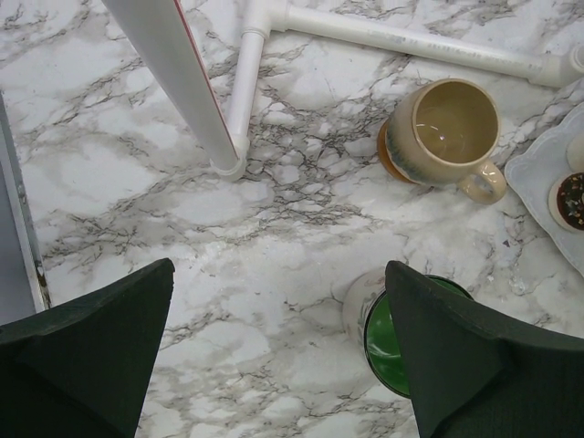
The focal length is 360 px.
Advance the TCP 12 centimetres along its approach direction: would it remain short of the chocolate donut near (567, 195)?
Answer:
yep
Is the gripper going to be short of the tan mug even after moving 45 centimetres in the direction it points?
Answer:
nope
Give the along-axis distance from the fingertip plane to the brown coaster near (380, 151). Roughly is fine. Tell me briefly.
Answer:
Close to 25 centimetres.
